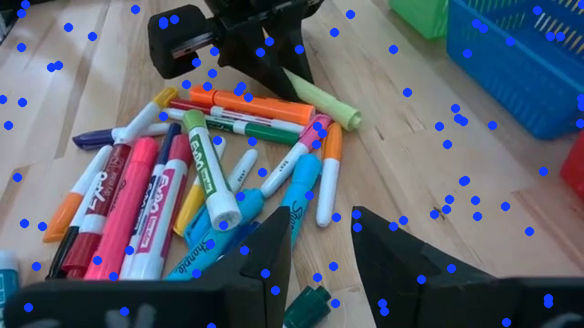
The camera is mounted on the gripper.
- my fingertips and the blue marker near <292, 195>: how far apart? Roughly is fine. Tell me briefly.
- I estimate 9 centimetres.
